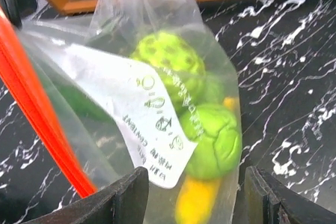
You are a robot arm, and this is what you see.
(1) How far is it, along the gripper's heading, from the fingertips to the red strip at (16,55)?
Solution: ~13 millimeters
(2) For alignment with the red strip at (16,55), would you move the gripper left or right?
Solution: left
